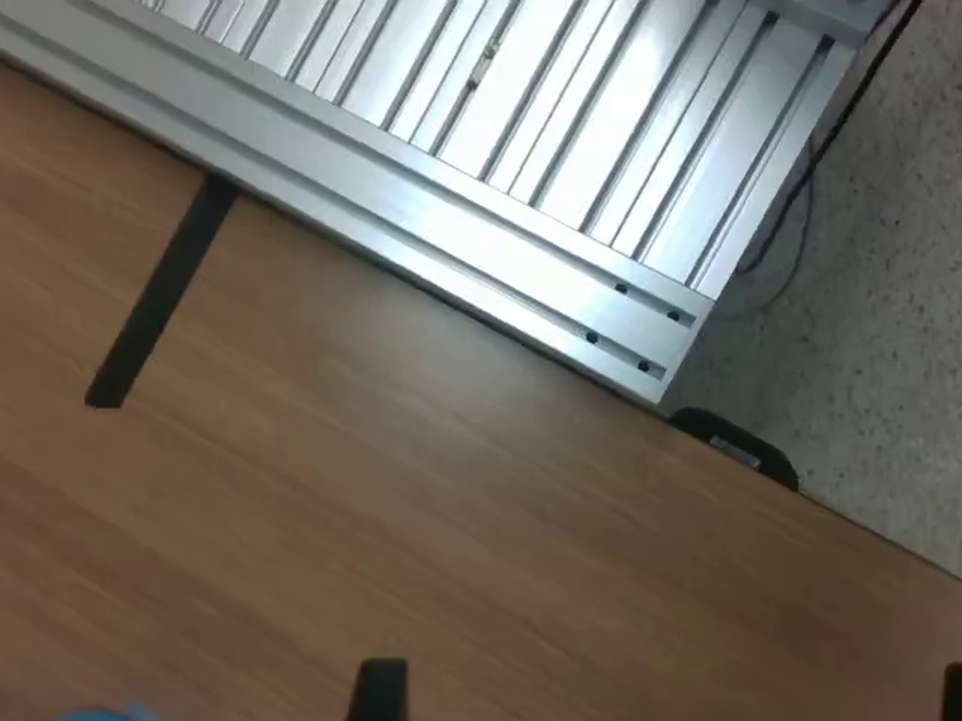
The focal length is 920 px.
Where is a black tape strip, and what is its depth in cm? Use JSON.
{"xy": [157, 293], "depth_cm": 56.0}
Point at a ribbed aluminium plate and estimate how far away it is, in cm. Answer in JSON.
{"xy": [496, 134], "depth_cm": 49.8}
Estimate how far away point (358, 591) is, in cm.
52.8
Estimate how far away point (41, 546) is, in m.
0.56
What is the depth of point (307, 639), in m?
0.53
